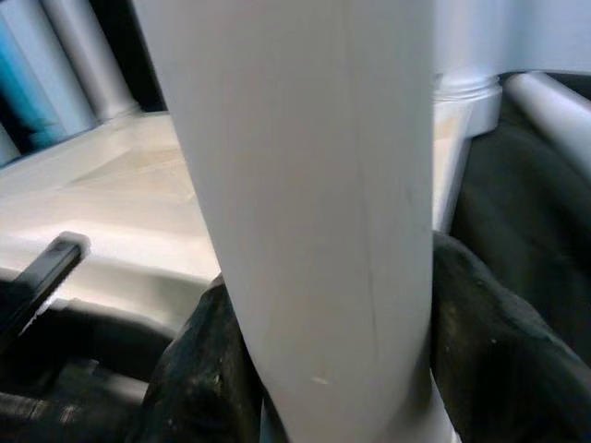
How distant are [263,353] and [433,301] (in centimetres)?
3.1

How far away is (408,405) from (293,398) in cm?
2.2

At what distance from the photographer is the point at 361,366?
6.2cm

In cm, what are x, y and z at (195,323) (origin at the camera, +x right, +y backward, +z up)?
(-1.7, -6.3, -1.8)

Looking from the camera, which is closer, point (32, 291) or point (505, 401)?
point (505, 401)

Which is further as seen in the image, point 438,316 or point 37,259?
point 37,259

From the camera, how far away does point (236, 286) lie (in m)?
0.061

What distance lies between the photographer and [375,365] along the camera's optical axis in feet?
0.205

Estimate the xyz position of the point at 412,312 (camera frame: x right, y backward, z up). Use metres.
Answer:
(0.020, -0.063, -0.016)

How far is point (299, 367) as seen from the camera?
0.203 ft

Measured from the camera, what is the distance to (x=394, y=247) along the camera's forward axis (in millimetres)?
58

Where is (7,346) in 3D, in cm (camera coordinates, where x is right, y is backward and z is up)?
(-9.0, -11.6, -4.0)

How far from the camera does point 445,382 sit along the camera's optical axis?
0.205 feet

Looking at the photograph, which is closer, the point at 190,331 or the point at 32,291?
the point at 190,331

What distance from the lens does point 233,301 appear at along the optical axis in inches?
2.46

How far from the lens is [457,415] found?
0.202 ft

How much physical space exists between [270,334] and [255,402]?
0.014m

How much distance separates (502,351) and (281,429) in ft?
0.138

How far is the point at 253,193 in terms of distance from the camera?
0.054 metres
